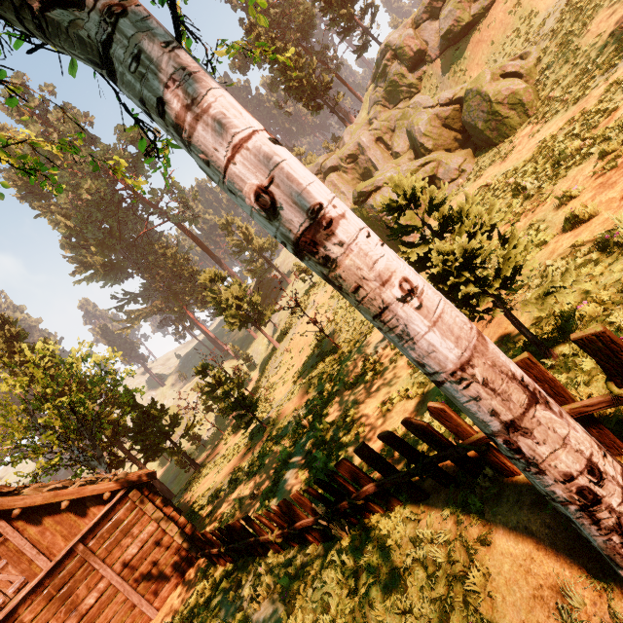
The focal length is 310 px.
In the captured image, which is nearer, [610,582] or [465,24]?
[610,582]

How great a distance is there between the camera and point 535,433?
7.45ft

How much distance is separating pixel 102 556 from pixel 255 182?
13.9 metres

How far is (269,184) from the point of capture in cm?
205

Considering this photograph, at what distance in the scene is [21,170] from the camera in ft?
22.2

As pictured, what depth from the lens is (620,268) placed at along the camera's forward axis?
16.6ft

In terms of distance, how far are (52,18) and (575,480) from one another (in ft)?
15.6

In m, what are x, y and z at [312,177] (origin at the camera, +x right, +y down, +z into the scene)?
(0.01, -0.92, 2.15)

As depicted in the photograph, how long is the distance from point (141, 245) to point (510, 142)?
61246mm

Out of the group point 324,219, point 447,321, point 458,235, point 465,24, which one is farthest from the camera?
point 465,24

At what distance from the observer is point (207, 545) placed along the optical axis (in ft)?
30.7

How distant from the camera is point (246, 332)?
69.6 meters

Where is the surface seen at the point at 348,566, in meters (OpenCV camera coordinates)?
(0.57, 3.96, 4.85)

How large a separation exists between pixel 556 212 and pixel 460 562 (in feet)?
28.6

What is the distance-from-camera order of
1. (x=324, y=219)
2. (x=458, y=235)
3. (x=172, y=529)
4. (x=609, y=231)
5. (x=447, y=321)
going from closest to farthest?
1. (x=324, y=219)
2. (x=447, y=321)
3. (x=458, y=235)
4. (x=609, y=231)
5. (x=172, y=529)

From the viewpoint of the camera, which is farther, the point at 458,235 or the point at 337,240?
the point at 458,235

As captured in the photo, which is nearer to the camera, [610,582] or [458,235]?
[610,582]

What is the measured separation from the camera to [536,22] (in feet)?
63.8

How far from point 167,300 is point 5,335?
32.5 metres

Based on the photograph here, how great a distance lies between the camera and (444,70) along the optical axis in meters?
25.2

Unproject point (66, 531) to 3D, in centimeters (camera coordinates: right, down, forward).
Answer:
(-823, 741, 1047)

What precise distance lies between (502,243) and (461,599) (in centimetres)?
444

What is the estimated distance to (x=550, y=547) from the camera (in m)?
3.06
